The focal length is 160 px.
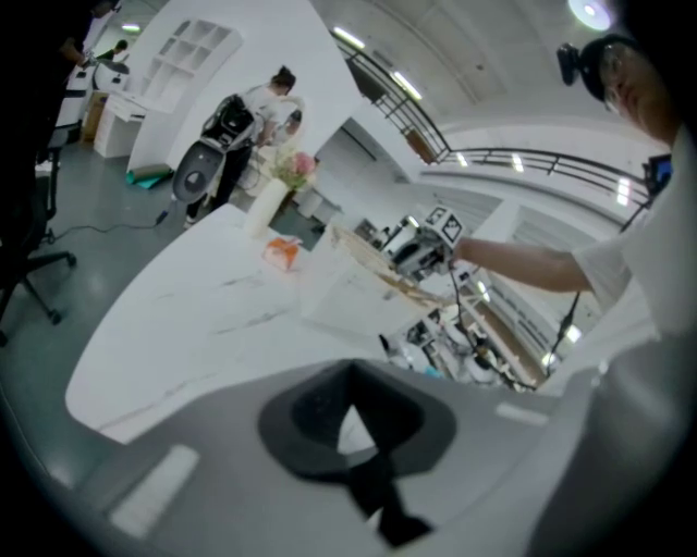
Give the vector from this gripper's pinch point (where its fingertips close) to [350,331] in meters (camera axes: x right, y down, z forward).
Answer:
(-0.009, 0.116, 0.400)

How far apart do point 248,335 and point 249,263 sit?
0.215 metres

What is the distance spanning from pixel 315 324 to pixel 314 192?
4.130m

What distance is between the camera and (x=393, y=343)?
1679mm

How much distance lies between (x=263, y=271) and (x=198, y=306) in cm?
20.7

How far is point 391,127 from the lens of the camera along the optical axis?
2531 mm

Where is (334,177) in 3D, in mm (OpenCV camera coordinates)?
(-386, -2497, 3677)

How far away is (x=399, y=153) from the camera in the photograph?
9.363 feet

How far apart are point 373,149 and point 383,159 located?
14.89 inches

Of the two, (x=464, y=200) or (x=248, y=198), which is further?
(x=464, y=200)

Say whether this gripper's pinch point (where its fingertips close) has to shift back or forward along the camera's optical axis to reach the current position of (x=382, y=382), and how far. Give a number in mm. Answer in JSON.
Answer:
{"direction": "back", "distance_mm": 34}

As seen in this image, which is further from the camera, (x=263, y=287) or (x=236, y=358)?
(x=263, y=287)

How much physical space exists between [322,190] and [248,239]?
394.1 centimetres

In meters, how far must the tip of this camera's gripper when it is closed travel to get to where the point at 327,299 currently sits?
0.282

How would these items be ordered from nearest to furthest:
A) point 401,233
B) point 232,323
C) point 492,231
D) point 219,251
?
point 232,323
point 219,251
point 492,231
point 401,233

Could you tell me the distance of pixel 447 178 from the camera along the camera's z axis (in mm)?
2428

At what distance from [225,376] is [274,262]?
0.343 metres

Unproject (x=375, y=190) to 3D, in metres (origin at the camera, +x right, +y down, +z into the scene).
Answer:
(0.660, -2.348, 4.054)

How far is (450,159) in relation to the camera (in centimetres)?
297.7

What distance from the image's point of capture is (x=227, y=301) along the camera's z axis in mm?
288

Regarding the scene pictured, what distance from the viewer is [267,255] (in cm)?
45.6

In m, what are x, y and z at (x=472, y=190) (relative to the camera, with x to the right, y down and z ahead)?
(1.729, -1.249, 1.853)

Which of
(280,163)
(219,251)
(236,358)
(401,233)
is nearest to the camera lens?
(236,358)

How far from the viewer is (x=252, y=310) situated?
32.0cm

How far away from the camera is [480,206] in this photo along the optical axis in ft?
6.757

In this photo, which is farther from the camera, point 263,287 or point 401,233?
point 401,233

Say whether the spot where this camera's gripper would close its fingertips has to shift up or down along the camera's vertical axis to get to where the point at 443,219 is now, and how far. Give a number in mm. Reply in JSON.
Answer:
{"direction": "up", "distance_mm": 183}
